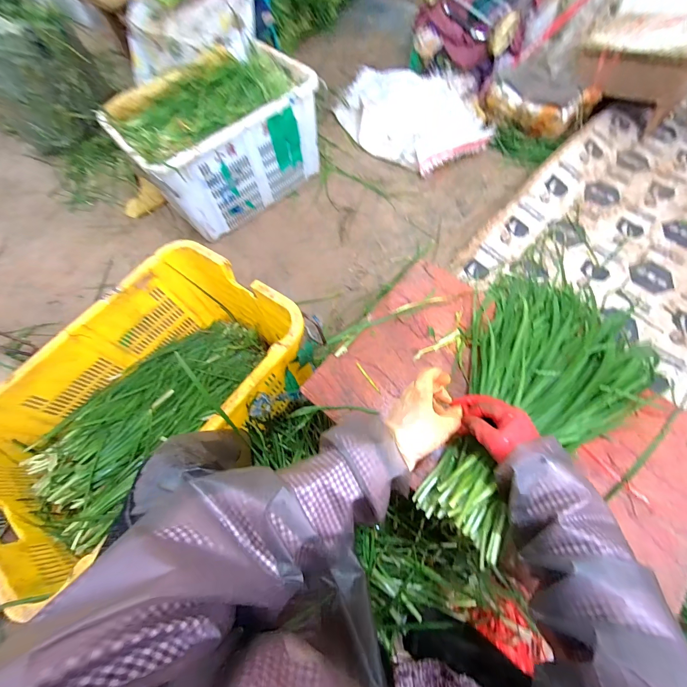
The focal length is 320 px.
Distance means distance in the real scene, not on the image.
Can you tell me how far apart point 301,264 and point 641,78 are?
1572 mm

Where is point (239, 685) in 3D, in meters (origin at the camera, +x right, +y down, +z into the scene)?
(-0.065, 0.213, 0.197)

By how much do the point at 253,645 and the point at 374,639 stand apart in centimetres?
24.1

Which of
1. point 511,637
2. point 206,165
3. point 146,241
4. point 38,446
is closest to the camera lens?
point 511,637

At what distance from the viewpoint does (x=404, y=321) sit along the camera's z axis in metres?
0.623

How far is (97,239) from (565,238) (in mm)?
1917

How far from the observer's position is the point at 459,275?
1091 millimetres

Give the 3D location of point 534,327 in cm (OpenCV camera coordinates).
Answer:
(33.5, -2.8, 55.3)

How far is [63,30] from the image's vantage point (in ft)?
4.743

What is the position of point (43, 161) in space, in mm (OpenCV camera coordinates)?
(-1718, -1044, 1807)

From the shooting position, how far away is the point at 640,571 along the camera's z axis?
0.295 m

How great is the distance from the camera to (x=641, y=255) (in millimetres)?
1102

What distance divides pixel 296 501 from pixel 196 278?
2.609ft

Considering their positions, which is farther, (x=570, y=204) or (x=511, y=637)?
(x=570, y=204)

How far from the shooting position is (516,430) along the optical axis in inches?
15.20

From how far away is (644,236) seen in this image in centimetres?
115.2

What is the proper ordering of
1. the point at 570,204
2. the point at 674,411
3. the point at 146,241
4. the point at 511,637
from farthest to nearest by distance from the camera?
the point at 146,241 > the point at 570,204 > the point at 511,637 > the point at 674,411

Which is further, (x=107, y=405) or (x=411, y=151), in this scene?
(x=411, y=151)

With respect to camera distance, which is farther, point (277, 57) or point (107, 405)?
point (277, 57)

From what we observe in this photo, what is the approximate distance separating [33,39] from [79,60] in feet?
0.627

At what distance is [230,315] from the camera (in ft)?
3.447

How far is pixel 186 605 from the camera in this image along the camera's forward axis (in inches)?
8.73

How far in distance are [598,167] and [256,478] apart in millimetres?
1710
